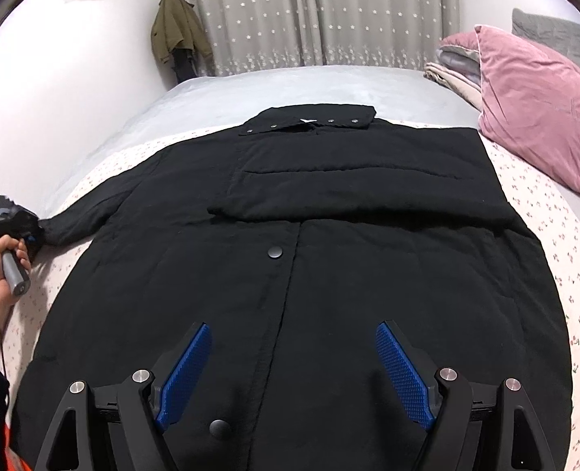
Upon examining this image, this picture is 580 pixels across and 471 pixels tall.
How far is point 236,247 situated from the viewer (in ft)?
0.786

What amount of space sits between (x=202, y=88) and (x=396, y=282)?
116.3cm

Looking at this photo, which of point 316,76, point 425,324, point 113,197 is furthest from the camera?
point 316,76

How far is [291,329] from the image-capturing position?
0.557ft

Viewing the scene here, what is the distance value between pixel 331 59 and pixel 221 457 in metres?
2.236

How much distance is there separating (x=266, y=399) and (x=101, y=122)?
1802 mm

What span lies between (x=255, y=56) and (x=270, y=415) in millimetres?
2238

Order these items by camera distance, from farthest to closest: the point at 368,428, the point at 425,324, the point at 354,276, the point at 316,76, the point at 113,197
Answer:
the point at 316,76 > the point at 113,197 > the point at 354,276 > the point at 425,324 > the point at 368,428

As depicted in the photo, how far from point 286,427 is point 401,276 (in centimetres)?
14.4

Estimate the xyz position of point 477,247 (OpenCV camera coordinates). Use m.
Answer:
(0.183, 0.007, 0.196)

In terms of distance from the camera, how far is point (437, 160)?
0.265 meters

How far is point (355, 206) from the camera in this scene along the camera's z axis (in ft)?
0.781

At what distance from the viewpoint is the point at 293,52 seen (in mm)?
1637

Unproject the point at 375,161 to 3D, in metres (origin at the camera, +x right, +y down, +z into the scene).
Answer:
(0.098, -0.087, 0.273)

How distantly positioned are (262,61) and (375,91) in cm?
156.7

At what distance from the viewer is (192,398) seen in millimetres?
135

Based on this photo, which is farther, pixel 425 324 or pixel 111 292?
pixel 111 292

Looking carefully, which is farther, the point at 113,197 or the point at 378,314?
the point at 113,197

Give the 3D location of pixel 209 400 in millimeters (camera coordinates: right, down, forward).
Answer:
(-55, 108, 135)

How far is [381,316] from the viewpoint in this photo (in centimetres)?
16.7

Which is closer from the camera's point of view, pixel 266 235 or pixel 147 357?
pixel 147 357

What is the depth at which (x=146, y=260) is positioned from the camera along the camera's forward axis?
244mm

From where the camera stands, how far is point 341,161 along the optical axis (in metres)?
0.275
